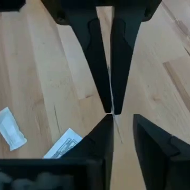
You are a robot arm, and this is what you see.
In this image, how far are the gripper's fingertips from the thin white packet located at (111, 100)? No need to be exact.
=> About 0.02 m.
